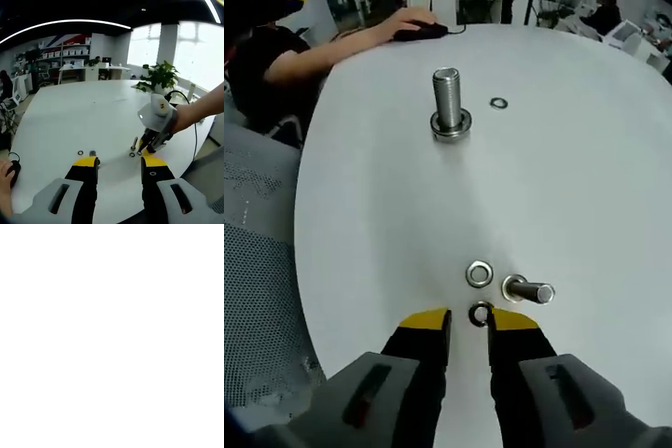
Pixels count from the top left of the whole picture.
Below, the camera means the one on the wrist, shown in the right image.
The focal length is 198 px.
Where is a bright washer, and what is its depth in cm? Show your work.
Position in the image: (478, 274)
Edge pixels: (465, 274), (493, 274)
Size in the image = 493 - 465 = 28 px
Physical size: about 2.0 cm
Distance = focal length * physical size / size in the image = 198 * 2.0 / 28 = 14.1 cm
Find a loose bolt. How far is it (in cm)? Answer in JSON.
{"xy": [526, 290], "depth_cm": 9.0}
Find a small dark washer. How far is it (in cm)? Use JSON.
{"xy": [479, 315], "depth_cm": 12.9}
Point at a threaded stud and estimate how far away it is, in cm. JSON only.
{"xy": [447, 93], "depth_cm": 11.9}
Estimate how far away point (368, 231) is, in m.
0.150
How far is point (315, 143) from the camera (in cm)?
18.6
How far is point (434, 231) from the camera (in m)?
0.148
